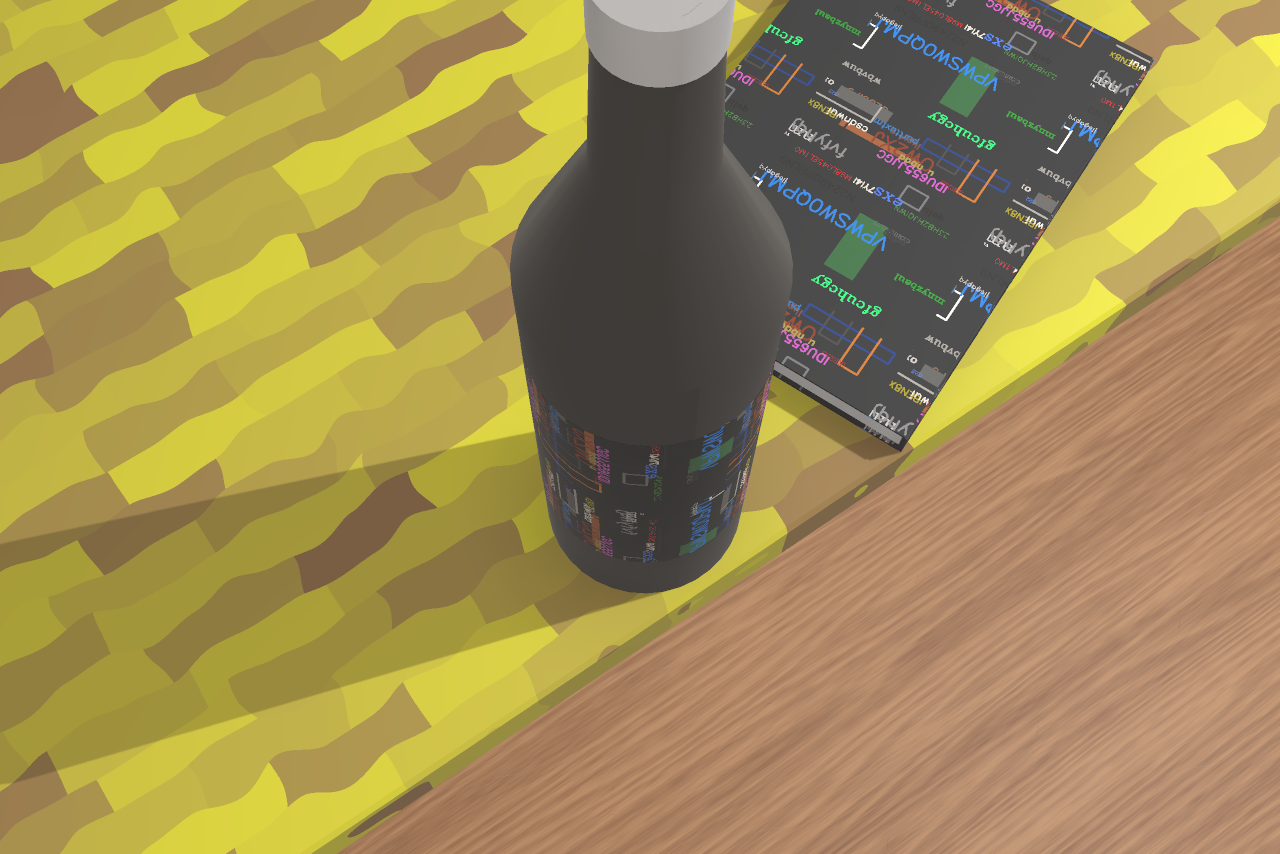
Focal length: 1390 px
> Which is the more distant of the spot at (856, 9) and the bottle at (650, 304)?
the spot at (856, 9)
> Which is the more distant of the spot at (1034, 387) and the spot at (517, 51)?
the spot at (1034, 387)
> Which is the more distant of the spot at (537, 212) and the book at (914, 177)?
the book at (914, 177)
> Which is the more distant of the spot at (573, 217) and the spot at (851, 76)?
the spot at (851, 76)
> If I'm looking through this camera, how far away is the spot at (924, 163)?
~58.8 cm
